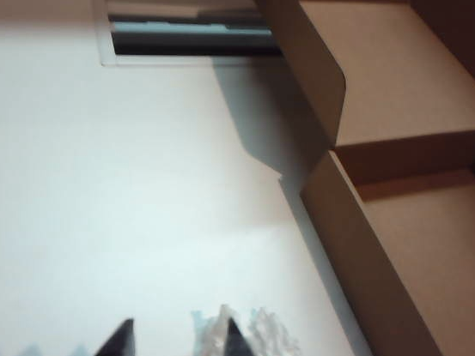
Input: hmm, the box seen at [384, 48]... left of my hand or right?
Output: Right
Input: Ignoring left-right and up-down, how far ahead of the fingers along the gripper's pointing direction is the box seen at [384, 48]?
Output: ~32 cm
